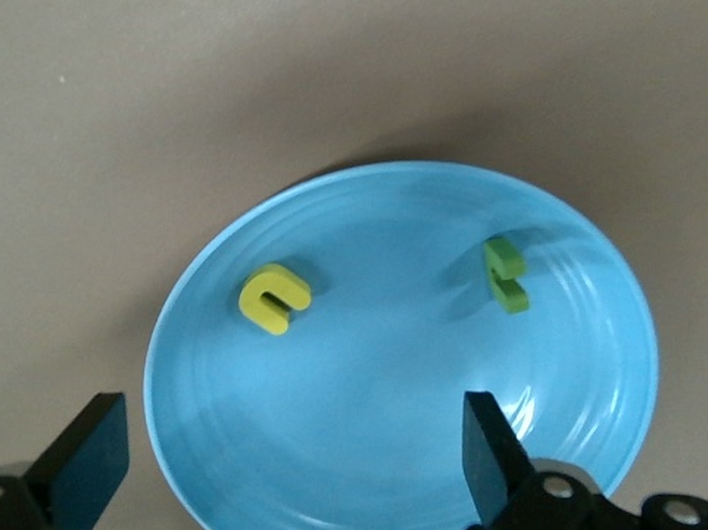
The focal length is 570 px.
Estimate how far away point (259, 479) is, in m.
0.245
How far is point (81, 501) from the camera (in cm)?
12.3
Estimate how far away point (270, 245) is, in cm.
21.4
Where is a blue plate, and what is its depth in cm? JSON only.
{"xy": [320, 429], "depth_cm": 24.3}
